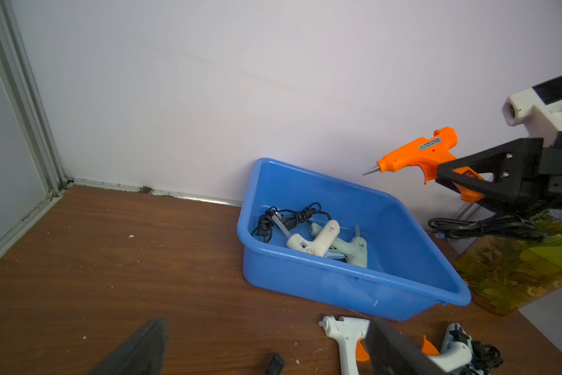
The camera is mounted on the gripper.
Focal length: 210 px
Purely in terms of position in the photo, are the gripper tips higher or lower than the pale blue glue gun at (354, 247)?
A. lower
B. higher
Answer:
A.
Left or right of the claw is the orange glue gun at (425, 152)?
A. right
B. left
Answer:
A.
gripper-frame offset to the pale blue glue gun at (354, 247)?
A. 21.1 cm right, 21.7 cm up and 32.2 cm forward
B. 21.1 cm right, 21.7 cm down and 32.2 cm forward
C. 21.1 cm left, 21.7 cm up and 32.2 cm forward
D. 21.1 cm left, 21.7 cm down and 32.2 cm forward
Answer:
B.
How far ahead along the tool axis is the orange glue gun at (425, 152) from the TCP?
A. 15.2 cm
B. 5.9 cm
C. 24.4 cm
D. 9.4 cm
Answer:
C.
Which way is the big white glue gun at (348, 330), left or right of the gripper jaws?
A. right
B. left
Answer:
A.
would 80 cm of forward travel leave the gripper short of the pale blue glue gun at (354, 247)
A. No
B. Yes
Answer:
A.
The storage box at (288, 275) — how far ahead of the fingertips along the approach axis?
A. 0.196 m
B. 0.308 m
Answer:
A.
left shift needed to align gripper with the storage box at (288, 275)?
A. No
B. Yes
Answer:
A.
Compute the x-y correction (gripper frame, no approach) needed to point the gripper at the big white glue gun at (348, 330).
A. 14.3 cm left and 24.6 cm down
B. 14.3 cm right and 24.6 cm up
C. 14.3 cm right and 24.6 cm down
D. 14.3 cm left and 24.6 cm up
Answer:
C.
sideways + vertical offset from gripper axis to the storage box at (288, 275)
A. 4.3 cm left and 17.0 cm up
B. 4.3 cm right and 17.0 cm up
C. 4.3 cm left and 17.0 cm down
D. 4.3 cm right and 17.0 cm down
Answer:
D.
